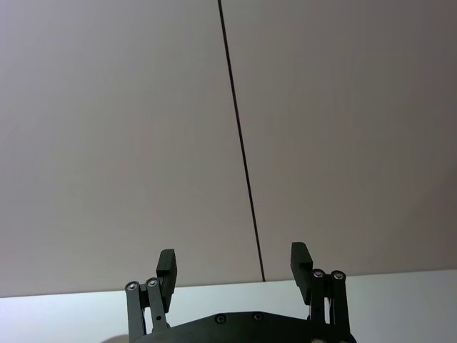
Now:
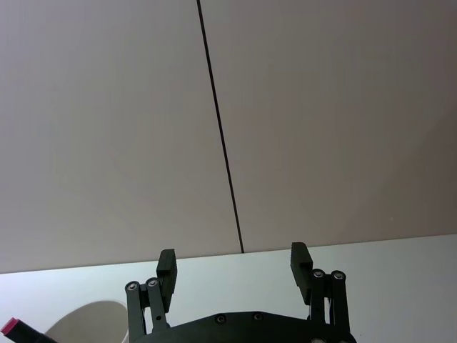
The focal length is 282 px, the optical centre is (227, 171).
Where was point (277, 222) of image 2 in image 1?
hidden
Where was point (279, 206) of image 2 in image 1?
[302, 233]
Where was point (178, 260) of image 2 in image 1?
[197, 287]
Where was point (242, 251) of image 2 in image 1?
[263, 280]
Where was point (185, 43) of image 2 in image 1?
[210, 73]
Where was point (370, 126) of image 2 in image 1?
[397, 154]
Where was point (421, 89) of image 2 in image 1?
[451, 117]
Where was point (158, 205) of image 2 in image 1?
[179, 230]
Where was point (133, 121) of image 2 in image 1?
[157, 147]
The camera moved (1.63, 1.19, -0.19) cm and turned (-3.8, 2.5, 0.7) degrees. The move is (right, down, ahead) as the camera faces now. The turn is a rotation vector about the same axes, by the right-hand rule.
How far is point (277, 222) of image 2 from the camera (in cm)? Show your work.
Same point in image 1: hidden, so can't triangulate
Depth by eye ~ 48.7 cm
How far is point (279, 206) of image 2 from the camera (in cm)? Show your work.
Same point in image 1: (302, 233)
Lens distortion: small
With the camera's turn undone = (302, 233) rotated by (3.8, -2.5, -0.7) degrees = (289, 212)
Parallax in x = 289 - 279 = 10 px
Pixels from centre = 289 - 227 = 62 px
Depth = (focal length * move right - pixels from centre * move ahead) / parallax = (282 * 1.63 - 62 * (-0.19)) / 10 = (459.66 - (-11.78)) / 10 = 471.44 / 10 = 47.1 cm
